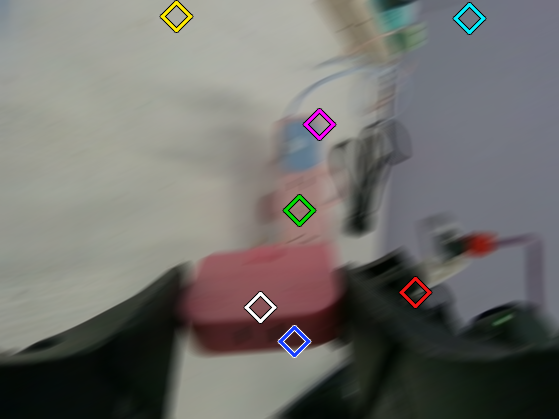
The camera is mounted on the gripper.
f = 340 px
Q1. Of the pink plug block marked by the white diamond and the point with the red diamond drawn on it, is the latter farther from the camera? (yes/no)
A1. Yes.

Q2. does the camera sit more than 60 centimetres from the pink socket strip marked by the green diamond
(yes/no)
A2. No.

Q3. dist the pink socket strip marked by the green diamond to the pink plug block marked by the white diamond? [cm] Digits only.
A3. 21.8

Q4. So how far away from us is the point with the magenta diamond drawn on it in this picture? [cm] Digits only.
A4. 30.9

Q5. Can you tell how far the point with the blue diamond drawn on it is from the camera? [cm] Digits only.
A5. 12.1

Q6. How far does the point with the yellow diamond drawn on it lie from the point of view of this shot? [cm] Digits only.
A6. 29.8

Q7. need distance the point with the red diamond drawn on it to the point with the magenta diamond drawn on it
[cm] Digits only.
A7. 17.6

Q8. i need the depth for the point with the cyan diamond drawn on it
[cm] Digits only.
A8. 70.2

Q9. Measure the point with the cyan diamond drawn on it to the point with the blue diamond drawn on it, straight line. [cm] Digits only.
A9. 82.7

